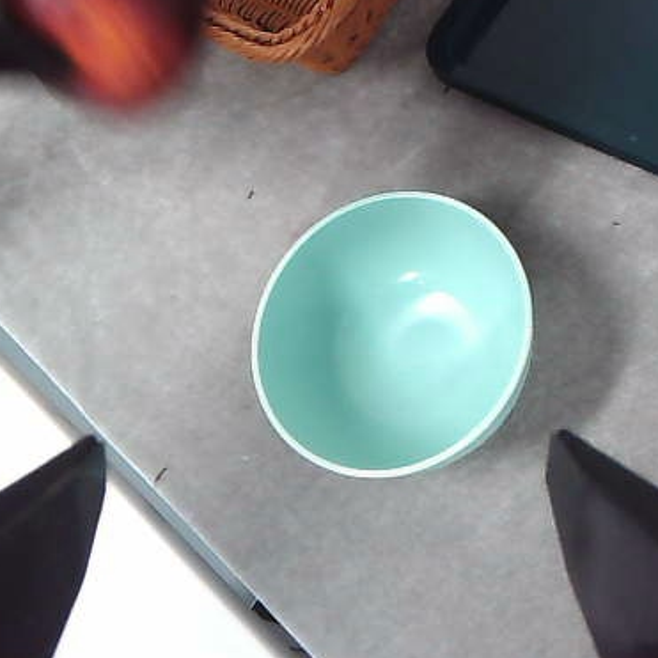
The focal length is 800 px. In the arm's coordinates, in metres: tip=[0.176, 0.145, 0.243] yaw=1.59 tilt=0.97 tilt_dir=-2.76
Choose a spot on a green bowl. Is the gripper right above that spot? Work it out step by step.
Green bowl: pixel (392, 330)
Going straight down, the gripper lands at: (601, 610)
Error right in the image ≈ -0.073 m
Error up in the image ≈ 0.121 m
Image right, in the arm's axes = (cos(yaw), sin(yaw)) = (cos(1.59), sin(1.59)) = (-0.019, 1.000)
Image up, in the arm's axes = (-sin(yaw), cos(yaw)) = (-1.000, -0.019)
Move = error right × image right + error up × image up = -0.073 × (-0.019, 1.000) + 0.121 × (-1.000, -0.019) = (-0.120, -0.075) m
Target = tip + move = (0.176, 0.145) + (-0.120, -0.075) = (0.056, 0.070) m
Length of the move = √((-0.120)² + (-0.075)²) = 0.142 m
Lined up (within 0.02 m)? 0.142 ≥ 0.02, so no
